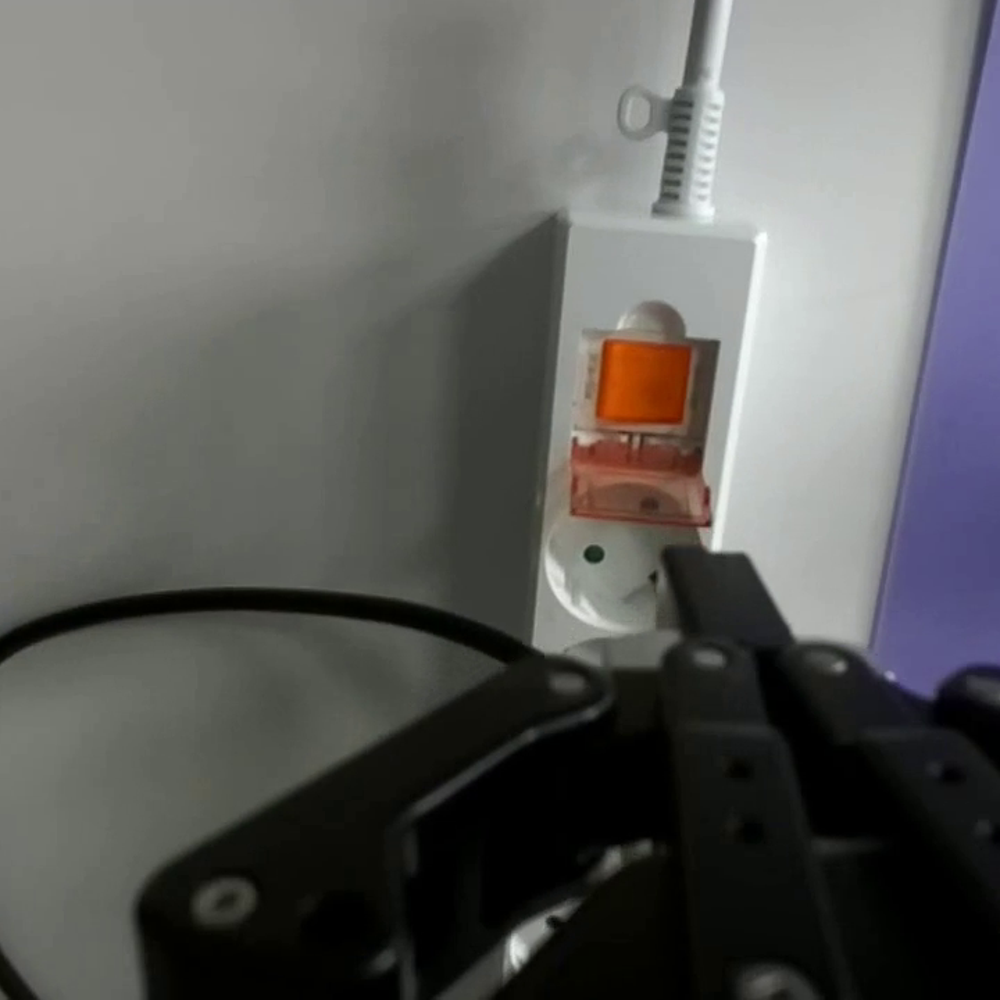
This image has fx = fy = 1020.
Side to side, the width of the orange switch seen at column 642, row 377 is about 2 centimeters.
